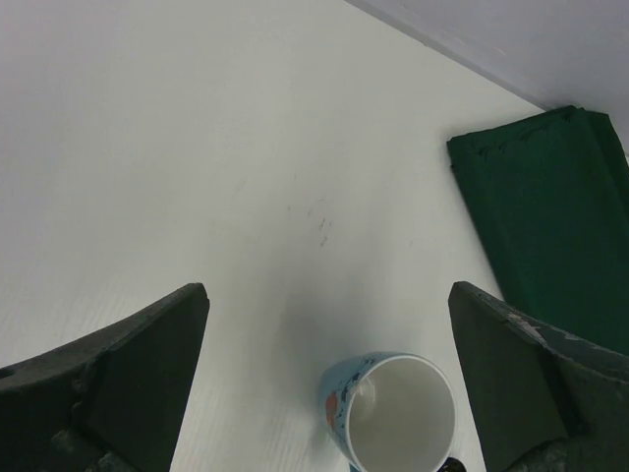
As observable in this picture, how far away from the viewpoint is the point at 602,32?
40.6cm

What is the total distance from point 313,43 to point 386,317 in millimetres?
277

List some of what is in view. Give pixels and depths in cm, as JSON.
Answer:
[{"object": "mug", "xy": [391, 413], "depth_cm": 34.2}]

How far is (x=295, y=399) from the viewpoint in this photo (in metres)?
0.353

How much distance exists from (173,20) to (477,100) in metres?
0.326

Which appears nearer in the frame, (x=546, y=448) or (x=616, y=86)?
(x=546, y=448)

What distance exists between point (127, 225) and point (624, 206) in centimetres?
53.3

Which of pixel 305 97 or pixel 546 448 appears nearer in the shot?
pixel 546 448

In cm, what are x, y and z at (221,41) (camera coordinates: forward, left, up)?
(39.5, 8.6, 17.9)

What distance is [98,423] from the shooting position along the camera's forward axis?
8.1 centimetres

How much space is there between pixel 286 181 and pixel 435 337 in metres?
0.204

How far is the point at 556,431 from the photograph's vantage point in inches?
3.00

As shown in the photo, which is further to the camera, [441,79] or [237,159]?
[441,79]

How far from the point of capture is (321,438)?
1.156ft

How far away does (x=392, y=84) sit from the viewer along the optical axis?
1.452 ft

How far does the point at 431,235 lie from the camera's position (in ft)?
1.379

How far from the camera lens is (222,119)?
0.381 metres

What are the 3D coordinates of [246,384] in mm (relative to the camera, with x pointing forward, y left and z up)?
(343, 55, -120)
